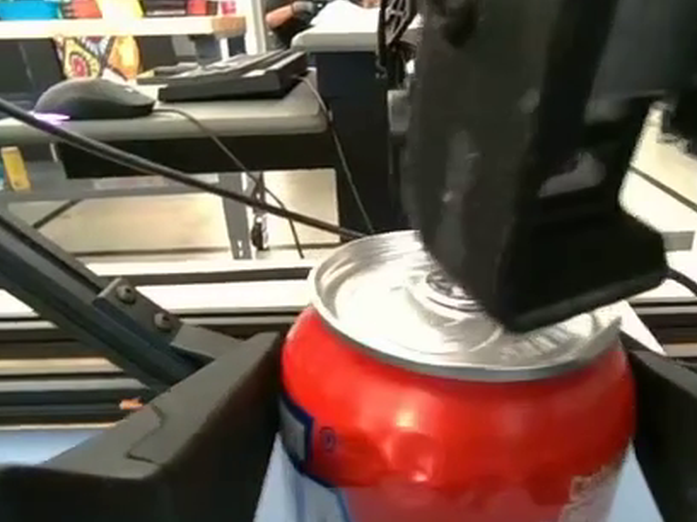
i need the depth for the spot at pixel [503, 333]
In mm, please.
About 80 mm.
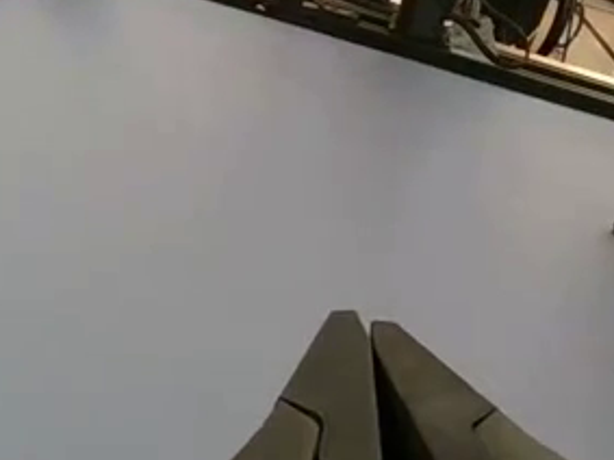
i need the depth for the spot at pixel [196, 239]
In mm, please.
About 348 mm.
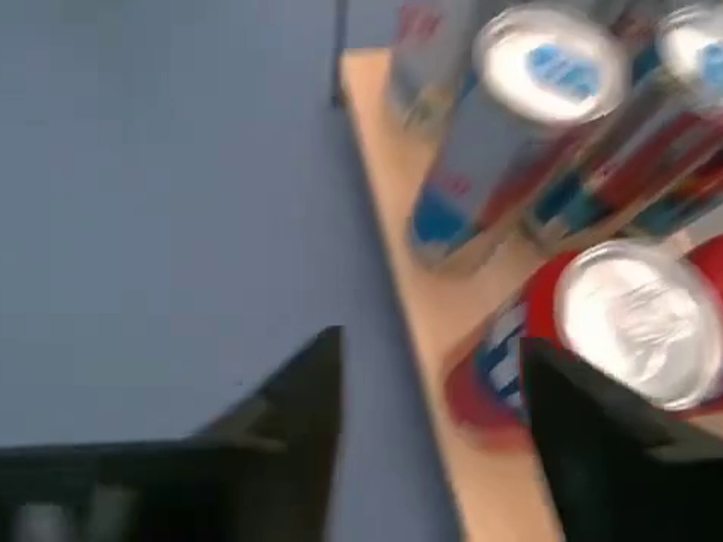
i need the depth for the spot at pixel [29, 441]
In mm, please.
About 260 mm.
